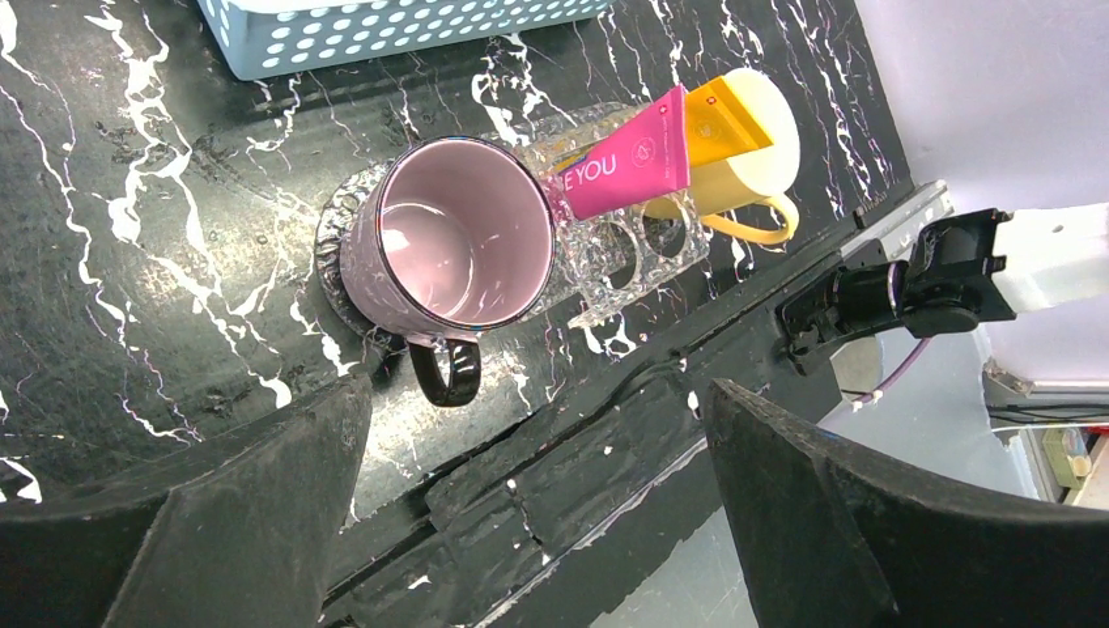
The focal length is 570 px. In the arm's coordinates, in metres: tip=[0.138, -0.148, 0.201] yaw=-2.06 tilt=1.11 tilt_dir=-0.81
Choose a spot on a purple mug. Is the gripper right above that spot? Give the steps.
Purple mug: at (449, 245)
Going straight down, the gripper lands at: (350, 392)
Error right in the picture ~ 0.049 m
Error up in the picture ~ 0.086 m
Picture right, in the arm's axes = (cos(yaw), sin(yaw)) = (cos(-2.06), sin(-2.06)) = (-0.470, -0.883)
Picture up, in the arm's axes = (-sin(yaw), cos(yaw)) = (0.883, -0.470)
Move = error right * picture right + error up * picture up = 0.049 * (-0.470, -0.883) + 0.086 * (0.883, -0.470) = (0.053, -0.084) m
Target = tip + move = (0.138, -0.148) + (0.053, -0.084) = (0.191, -0.232) m
Distance to move = sqrt(0.053**2 + (-0.084)**2) = 0.099 m
Lined up (within 0.02 m)? 0.099 >= 0.02, so no
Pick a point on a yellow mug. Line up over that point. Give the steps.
Yellow mug: at (748, 179)
Going straight down, the gripper lands at: (350, 392)
Error right in the picture ~ 0.198 m
Error up in the picture ~ 0.126 m
Picture right, in the arm's axes = (cos(yaw), sin(yaw)) = (cos(-2.06), sin(-2.06)) = (-0.470, -0.883)
Picture up, in the arm's axes = (-sin(yaw), cos(yaw)) = (0.883, -0.470)
Move = error right * picture right + error up * picture up = 0.198 * (-0.470, -0.883) + 0.126 * (0.883, -0.470) = (0.018, -0.234) m
Target = tip + move = (0.138, -0.148) + (0.018, -0.234) = (0.156, -0.382) m
Distance to move = sqrt(0.018**2 + (-0.234)**2) = 0.235 m
Lined up already (within 0.02 m)? 0.235 >= 0.02, so no
